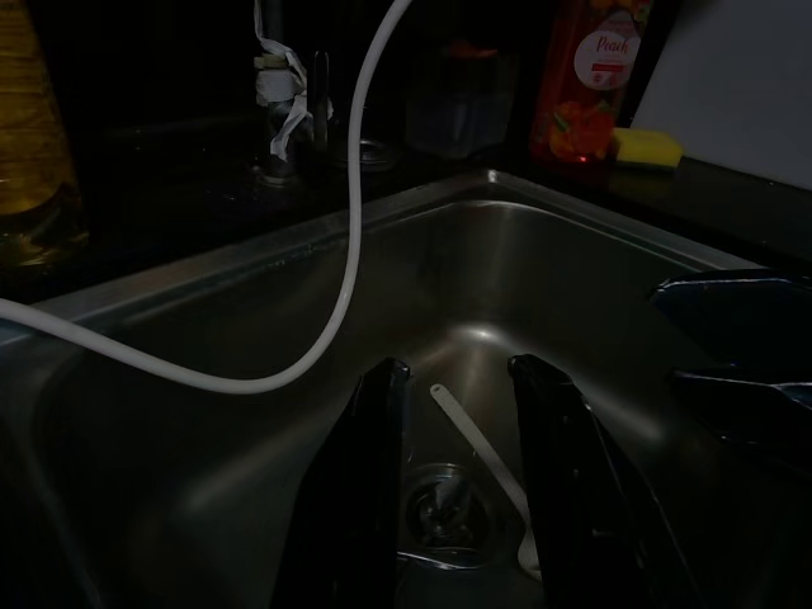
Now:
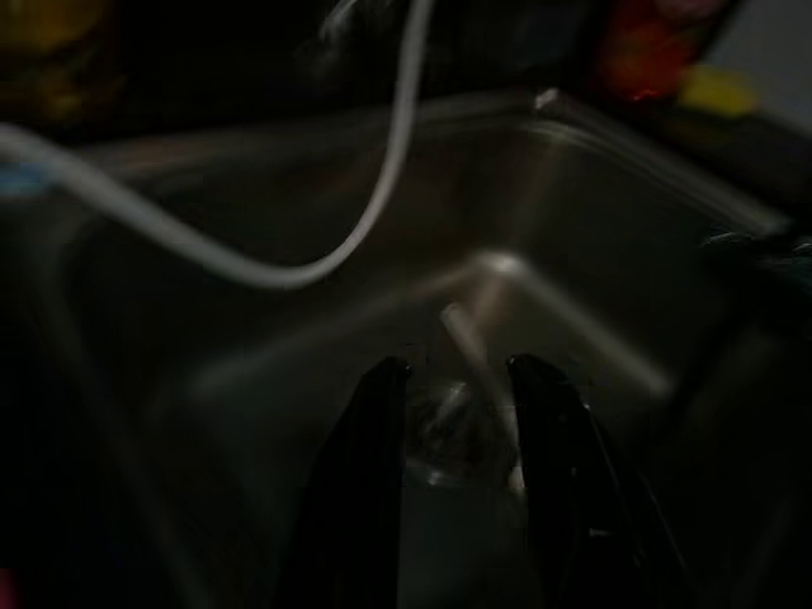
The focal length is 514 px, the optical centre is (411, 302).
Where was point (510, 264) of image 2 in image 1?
[488, 335]
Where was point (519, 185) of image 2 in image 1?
[481, 260]
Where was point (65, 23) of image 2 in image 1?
[28, 193]
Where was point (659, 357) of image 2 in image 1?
[649, 404]
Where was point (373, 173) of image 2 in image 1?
[335, 273]
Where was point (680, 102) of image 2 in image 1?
[616, 160]
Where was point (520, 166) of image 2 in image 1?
[479, 242]
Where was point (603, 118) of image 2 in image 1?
[547, 187]
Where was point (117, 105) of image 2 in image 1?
[82, 255]
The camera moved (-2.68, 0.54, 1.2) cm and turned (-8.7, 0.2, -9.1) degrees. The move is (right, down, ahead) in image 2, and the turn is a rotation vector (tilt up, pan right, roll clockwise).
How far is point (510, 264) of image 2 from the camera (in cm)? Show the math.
In image 1: (488, 335)
Lens distortion: small
Corrected for the turn = (488, 335) rotated by (8.7, -0.2, 9.1) degrees = (486, 269)
Disparity in x = 486 - 510 = -24 px
Pixels from centre = 486 - 411 = 75 px
Depth = (focal length * move right - pixels from centre * move ahead) / disparity = (514 * (-2.68) - 75 * 1.2) / (-24) = (-1377.52 - 90) / (-24) = -1467.52 / (-24) = 61.1 cm
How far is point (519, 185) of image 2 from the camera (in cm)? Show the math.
In image 1: (481, 260)
Lens distortion: small
Corrected for the turn = (481, 260) rotated by (8.7, -0.2, 9.1) degrees = (493, 192)
Disparity in x = 493 - 519 = -26 px
Pixels from centre = 493 - 411 = 82 px
Depth = (focal length * move right - pixels from centre * move ahead) / disparity = (514 * (-2.68) - 82 * 1.2) / (-26) = (-1377.52 - 98.4) / (-26) = -1475.92 / (-26) = 56.8 cm
